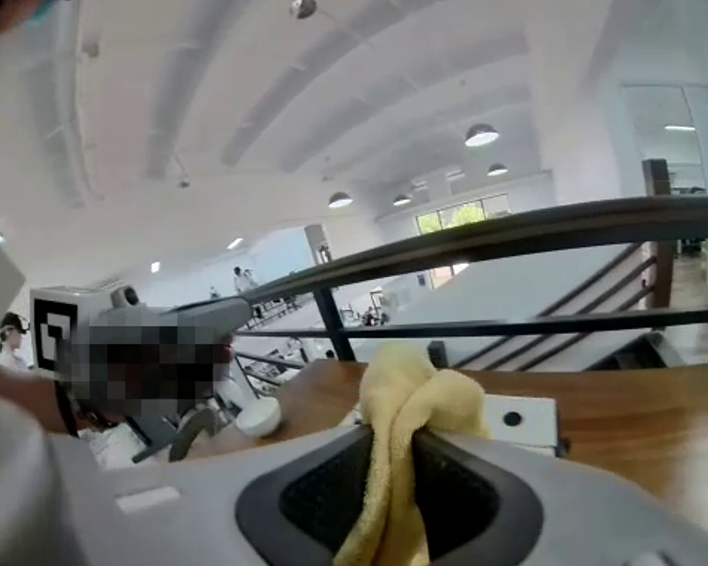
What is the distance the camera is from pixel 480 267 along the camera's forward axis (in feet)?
5.847

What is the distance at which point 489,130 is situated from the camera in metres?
2.607

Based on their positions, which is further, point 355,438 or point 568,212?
point 568,212

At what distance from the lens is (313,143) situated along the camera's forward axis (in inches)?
176.23

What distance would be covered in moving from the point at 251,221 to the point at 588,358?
20.201ft

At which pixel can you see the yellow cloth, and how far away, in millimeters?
(404,385), 100 millimeters

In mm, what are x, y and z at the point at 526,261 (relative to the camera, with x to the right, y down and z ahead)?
(1365, -217, 1501)

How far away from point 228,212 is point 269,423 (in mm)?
5432

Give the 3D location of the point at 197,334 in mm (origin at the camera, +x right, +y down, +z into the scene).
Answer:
(-121, 35, 158)

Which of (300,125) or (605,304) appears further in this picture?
(300,125)

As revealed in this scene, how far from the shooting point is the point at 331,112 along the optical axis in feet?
11.934

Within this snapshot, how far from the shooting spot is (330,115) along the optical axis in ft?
12.184

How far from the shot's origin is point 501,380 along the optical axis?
13.26 inches

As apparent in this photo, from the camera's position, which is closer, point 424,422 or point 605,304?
point 424,422

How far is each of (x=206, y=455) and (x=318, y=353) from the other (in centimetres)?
579.8

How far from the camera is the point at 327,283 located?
0.691 m

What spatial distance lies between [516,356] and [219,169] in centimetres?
589.1

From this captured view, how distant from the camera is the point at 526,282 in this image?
152.1 centimetres
